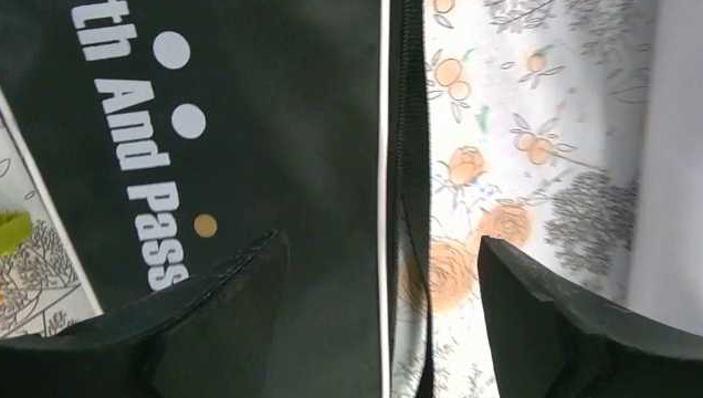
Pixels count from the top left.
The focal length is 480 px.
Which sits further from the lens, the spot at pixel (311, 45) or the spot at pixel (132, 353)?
The spot at pixel (311, 45) is the more distant one.
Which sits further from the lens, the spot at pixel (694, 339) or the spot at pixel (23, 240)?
The spot at pixel (23, 240) is the more distant one.
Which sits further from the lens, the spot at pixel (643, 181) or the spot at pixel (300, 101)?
The spot at pixel (643, 181) is the more distant one.
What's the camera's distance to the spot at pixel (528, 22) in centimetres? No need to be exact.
Maybe 21 cm.
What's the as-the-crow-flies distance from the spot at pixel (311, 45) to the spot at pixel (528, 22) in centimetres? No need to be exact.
Roughly 10 cm.
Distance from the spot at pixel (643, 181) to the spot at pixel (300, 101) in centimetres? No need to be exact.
17 cm
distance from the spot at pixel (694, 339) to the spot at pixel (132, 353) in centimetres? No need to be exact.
Approximately 8 cm.
